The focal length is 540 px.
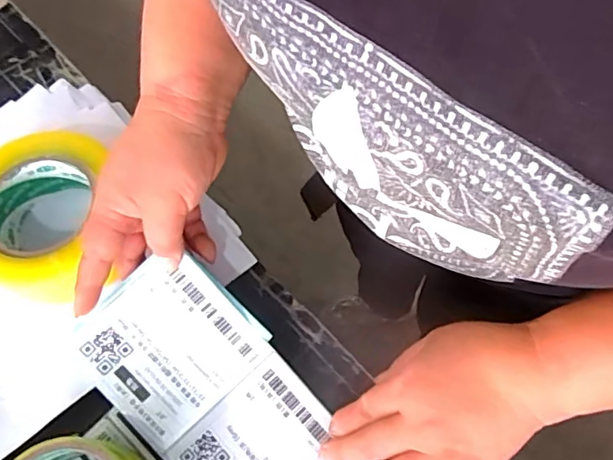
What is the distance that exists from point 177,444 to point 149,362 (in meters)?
0.060

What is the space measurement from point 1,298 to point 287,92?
0.310 m

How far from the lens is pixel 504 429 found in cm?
30.1

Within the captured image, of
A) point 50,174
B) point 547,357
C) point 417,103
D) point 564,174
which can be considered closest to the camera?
point 564,174

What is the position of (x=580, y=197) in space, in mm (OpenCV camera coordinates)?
(94, -11, 176)

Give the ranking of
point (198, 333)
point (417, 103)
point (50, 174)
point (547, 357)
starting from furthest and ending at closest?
point (50, 174) → point (198, 333) → point (547, 357) → point (417, 103)

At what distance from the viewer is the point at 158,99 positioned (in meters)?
0.348

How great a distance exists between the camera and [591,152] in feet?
0.564

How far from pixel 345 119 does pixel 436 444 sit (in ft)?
0.645

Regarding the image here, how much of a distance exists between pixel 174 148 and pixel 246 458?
21.1 cm

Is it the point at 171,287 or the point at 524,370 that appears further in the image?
the point at 171,287

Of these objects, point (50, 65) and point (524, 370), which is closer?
point (524, 370)

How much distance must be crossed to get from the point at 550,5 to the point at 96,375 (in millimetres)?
346

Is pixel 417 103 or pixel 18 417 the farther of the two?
pixel 18 417

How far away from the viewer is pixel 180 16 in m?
0.345

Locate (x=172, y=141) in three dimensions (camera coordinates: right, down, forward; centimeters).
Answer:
(-8.0, -5.4, 34.1)

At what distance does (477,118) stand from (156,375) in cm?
28.6

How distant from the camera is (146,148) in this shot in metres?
0.344

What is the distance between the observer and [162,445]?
377mm

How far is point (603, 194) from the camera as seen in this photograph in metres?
0.173

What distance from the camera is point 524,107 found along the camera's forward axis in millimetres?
180

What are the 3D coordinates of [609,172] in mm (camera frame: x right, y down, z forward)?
(101, -19, 171)

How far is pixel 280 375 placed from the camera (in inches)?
15.13
